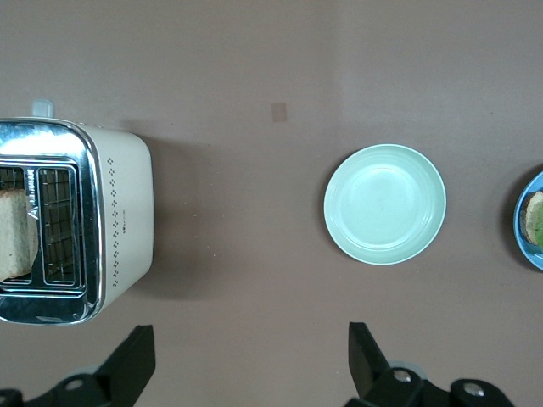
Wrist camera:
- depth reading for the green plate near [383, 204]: 21.6 inches
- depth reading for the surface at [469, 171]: 21.5 inches
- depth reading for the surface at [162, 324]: 23.2 inches
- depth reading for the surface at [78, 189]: 14.7 inches
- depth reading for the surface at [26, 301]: 15.4 inches
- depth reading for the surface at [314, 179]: 21.7 inches
